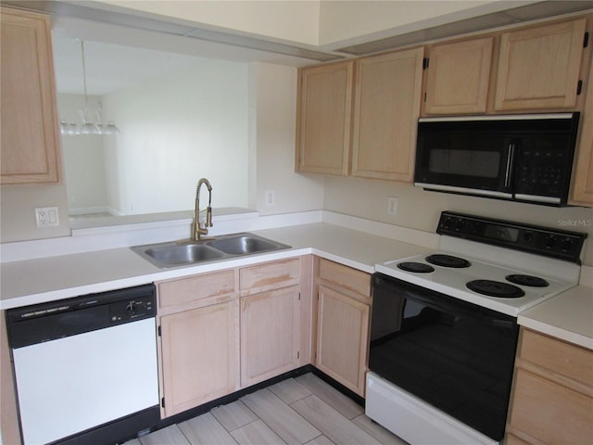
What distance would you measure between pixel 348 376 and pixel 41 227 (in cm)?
193

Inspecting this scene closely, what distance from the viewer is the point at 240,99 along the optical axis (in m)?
3.92

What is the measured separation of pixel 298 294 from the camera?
2578 mm

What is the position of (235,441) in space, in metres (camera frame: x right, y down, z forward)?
(-0.32, 1.16, 2.14)

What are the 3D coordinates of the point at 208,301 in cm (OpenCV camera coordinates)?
(-48, 43, 218)

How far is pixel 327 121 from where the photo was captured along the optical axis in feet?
9.22

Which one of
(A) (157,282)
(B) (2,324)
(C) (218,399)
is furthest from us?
(C) (218,399)

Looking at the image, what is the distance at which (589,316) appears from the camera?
1579mm

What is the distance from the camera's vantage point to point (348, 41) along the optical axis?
2252mm

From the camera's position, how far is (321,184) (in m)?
3.34

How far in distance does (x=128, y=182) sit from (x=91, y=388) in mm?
6667

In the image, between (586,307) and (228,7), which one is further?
(228,7)

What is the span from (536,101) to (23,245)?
256cm

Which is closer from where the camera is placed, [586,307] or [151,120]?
[586,307]

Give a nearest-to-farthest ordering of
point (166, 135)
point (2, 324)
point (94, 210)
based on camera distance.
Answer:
point (2, 324)
point (166, 135)
point (94, 210)

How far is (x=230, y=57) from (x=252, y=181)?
2.83 feet

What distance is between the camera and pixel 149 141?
6.48 meters

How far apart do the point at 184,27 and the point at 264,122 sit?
102cm

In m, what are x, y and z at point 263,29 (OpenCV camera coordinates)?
(-0.18, -1.04, 2.18)

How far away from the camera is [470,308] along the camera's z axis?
1768mm

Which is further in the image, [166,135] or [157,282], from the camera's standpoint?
[166,135]

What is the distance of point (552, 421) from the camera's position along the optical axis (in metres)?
1.54

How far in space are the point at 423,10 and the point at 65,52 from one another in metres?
3.99
